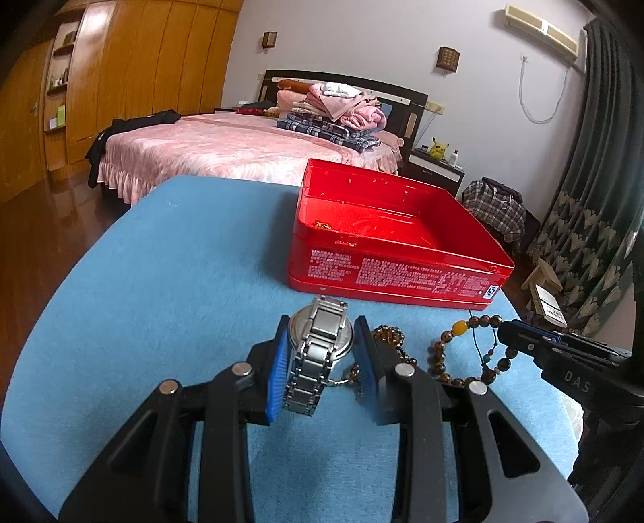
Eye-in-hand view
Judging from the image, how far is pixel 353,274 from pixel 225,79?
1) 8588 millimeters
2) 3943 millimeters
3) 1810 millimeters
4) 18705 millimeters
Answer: 2
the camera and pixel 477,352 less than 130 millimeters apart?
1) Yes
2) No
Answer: 2
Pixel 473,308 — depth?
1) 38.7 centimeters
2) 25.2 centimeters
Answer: 2
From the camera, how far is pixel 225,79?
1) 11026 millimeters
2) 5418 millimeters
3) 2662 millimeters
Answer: 3
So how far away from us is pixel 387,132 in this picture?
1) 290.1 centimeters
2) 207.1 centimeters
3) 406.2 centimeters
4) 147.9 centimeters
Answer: 2
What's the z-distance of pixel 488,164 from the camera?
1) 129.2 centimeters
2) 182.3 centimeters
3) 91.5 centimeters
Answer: 2
